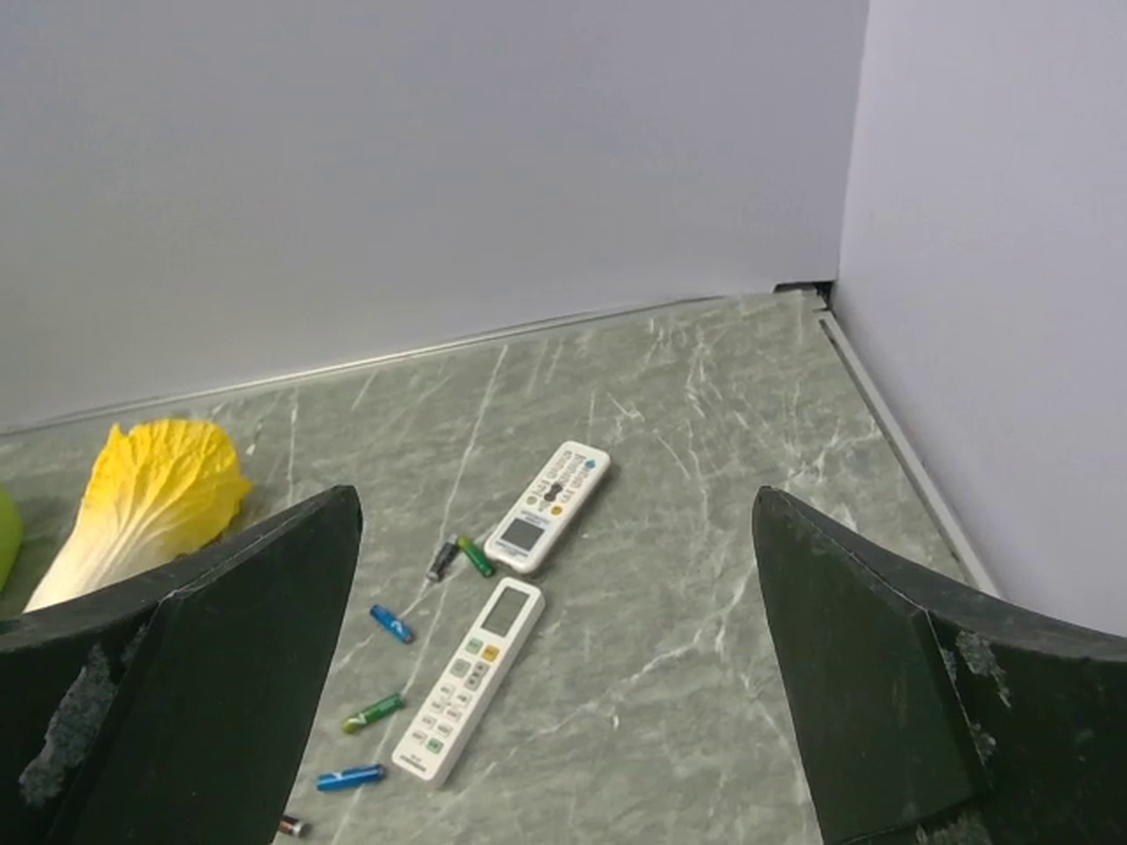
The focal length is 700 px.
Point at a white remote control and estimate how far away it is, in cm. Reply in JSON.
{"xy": [435, 738], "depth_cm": 45.4}
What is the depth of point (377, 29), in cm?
56.5
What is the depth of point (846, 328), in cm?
75.3
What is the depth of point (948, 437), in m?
0.565
